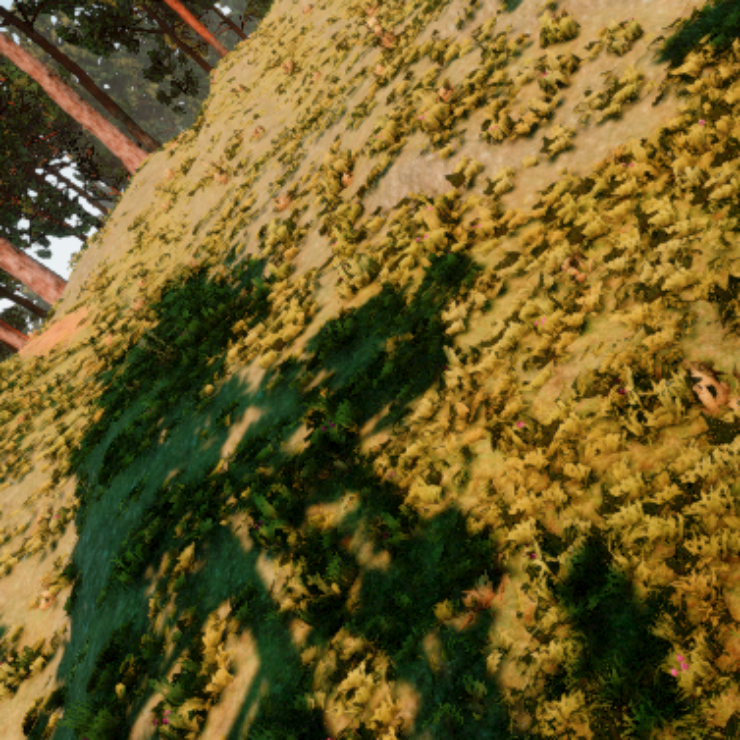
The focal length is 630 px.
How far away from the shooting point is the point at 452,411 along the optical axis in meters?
6.45

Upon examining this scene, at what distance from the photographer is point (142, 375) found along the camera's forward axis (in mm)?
13947

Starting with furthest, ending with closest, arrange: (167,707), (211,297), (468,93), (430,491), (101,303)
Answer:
(101,303), (211,297), (468,93), (167,707), (430,491)

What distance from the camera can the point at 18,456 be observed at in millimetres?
15040

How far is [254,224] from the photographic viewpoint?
15.0 meters

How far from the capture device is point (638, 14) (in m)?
8.70

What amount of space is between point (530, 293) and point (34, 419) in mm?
13807

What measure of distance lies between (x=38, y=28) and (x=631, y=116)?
9846 cm

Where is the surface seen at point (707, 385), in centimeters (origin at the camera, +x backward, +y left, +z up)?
(-467, -269, -12)

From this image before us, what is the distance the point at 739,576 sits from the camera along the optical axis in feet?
12.1

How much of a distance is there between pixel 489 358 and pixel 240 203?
41.9 feet

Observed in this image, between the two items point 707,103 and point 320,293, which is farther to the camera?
point 320,293

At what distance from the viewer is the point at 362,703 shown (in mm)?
5079

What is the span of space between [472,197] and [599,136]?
6.52 feet

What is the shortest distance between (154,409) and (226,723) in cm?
601

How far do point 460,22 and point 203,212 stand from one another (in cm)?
1047

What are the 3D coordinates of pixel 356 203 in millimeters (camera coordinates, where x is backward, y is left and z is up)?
(-11167, 190, 2958)

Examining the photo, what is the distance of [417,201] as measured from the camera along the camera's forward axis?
1007 cm

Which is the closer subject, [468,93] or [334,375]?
[334,375]

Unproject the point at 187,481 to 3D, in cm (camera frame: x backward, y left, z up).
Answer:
(-924, 246, -154)

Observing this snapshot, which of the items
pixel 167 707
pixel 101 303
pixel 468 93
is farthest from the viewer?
pixel 101 303

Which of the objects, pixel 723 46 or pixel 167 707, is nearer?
pixel 167 707

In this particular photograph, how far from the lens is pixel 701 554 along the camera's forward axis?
12.7ft
